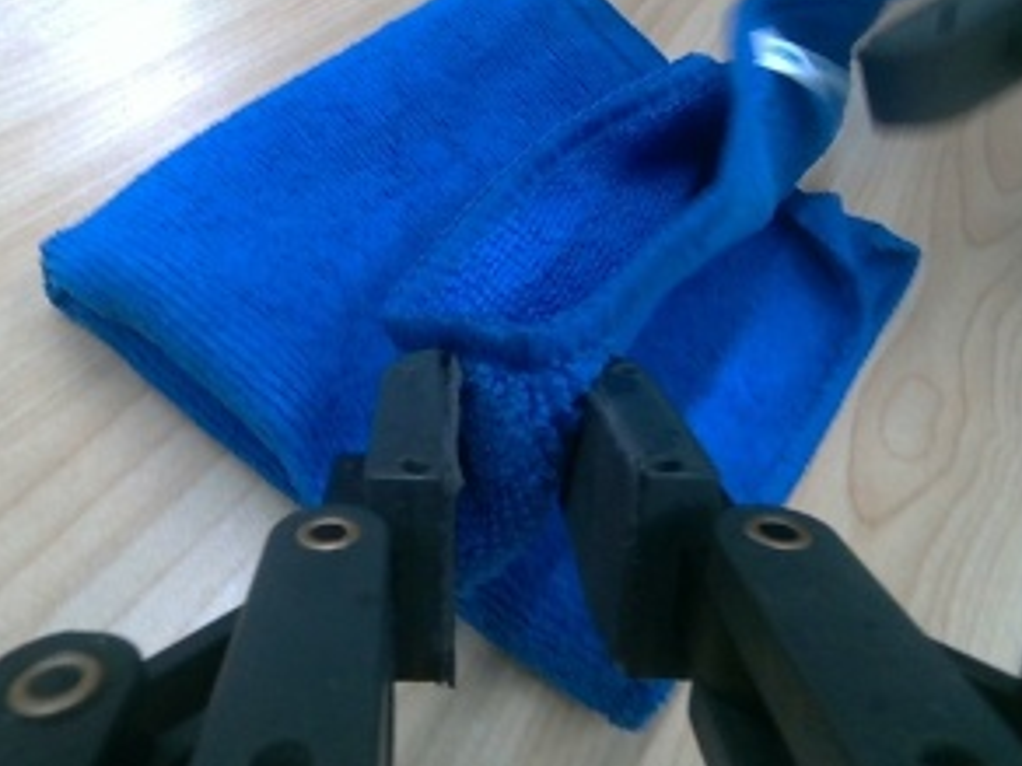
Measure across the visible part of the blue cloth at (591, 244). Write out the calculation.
Physical span ≈ 13.6 cm
Edge pixels: (332, 59), (830, 414)
Span in pixels = √((830 − 332)² + (414 − 59)²) = 612 px
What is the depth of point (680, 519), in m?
0.07
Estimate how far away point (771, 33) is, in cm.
14.2
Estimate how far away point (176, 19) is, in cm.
21.7
